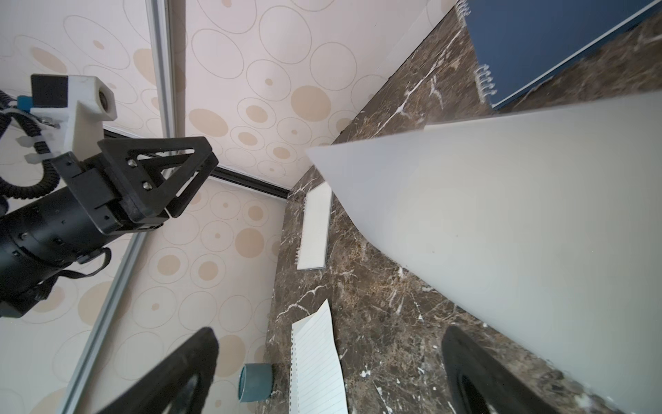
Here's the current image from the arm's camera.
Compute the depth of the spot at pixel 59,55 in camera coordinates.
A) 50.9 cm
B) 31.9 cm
A) 50.9 cm
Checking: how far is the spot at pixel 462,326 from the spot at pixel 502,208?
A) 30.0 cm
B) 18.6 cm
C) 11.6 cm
C) 11.6 cm
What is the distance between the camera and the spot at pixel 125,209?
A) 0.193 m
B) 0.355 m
A) 0.193 m
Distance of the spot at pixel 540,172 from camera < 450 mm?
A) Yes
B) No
A) Yes
